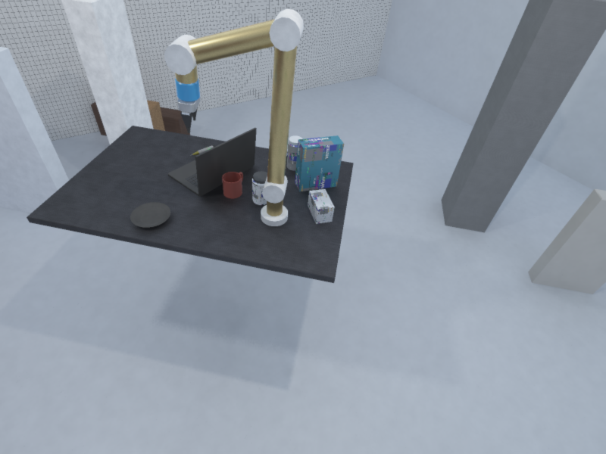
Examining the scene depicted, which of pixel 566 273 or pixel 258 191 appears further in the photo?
pixel 566 273

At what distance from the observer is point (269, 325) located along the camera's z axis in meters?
2.10

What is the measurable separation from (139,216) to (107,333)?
3.336 feet

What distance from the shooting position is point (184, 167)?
1.59 m

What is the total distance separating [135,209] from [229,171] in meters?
0.40

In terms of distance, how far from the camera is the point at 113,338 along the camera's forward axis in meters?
1.97

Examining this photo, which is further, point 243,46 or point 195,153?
point 195,153

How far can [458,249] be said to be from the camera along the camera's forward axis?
269.0cm

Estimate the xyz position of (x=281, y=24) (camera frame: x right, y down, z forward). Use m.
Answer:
(-0.054, -0.511, 0.902)

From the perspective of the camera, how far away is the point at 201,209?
1420mm

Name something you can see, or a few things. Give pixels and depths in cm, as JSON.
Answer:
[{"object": "plate", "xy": [150, 214], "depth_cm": 137.0}, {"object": "box", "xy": [318, 163], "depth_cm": 147.4}, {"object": "mug", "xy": [232, 188], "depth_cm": 144.5}]

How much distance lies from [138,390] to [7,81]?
1778mm

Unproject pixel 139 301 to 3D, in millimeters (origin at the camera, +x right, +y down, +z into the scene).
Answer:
(-985, 450, 2157)

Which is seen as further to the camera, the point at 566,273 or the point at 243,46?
the point at 566,273

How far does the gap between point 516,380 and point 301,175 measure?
1665 mm

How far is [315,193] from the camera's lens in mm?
1424

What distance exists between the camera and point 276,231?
1.36m

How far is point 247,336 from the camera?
2045 mm
